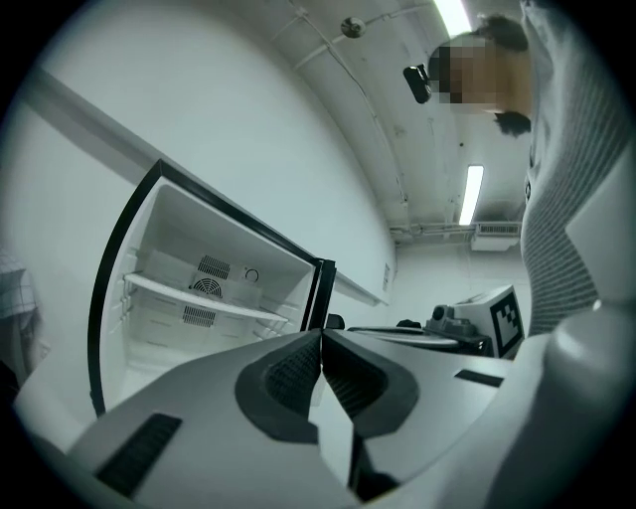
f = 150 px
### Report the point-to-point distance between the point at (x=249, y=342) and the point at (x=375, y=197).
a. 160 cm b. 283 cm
b

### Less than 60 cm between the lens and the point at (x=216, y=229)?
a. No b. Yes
b

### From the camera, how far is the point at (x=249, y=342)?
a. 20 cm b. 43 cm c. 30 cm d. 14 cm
b

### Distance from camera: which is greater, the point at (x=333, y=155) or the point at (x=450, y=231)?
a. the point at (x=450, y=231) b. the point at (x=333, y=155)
a

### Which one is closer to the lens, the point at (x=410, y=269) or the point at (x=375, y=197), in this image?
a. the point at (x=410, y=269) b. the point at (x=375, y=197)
b

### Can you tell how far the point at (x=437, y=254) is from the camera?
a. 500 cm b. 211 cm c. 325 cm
c

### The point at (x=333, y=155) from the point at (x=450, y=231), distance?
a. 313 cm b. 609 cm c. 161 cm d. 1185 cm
a

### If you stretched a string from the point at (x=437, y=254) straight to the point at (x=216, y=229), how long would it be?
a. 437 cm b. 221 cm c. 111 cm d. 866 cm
a

